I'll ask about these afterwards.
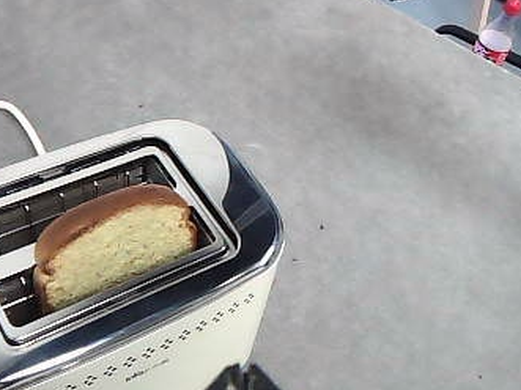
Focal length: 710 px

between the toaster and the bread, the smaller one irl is the bread.
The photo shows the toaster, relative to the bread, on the left.
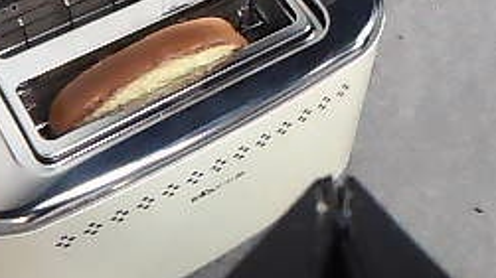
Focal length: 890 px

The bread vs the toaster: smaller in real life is the bread.
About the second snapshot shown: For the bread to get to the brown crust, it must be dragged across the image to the left.
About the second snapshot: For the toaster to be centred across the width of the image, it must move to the right.
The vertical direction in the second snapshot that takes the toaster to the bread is up.
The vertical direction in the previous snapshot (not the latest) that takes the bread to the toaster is down.
